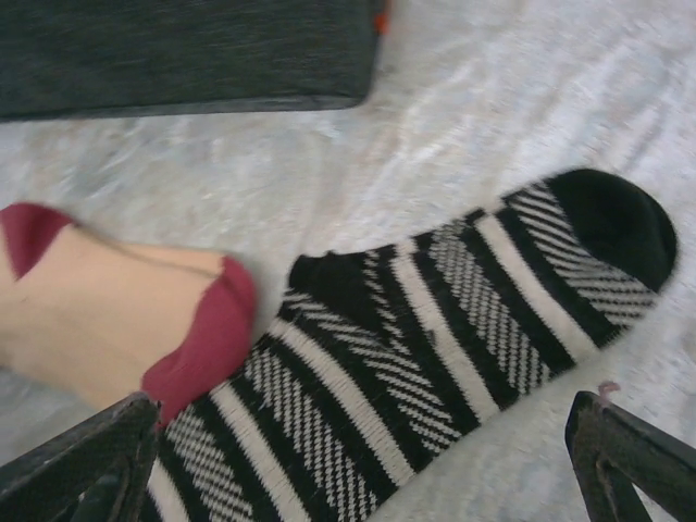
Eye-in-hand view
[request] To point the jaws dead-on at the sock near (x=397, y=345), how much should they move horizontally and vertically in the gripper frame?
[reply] 0.7in to the right; 1.8in down
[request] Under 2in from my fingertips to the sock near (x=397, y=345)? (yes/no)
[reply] No
